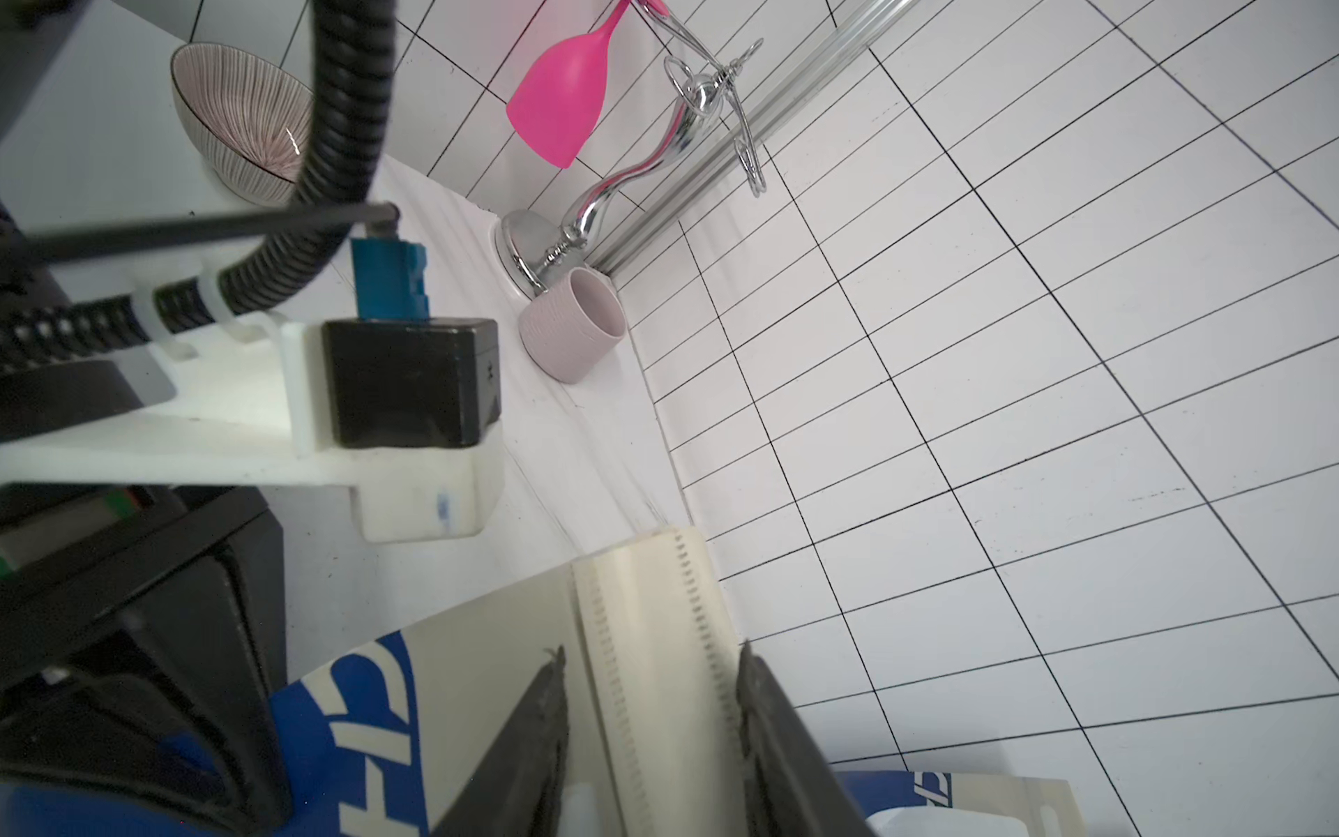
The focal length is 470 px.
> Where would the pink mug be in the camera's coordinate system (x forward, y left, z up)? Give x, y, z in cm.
(49.9, 8.2, 9.4)
